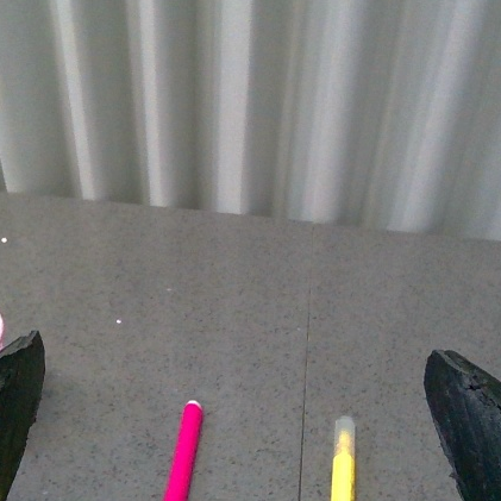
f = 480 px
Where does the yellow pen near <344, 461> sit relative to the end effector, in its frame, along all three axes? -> right 96 millimeters; down 227 millimeters; forward 140 millimeters
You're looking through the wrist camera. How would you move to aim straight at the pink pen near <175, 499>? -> left 23 millimeters; down 230 millimeters
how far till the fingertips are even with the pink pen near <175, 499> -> 114 millimeters
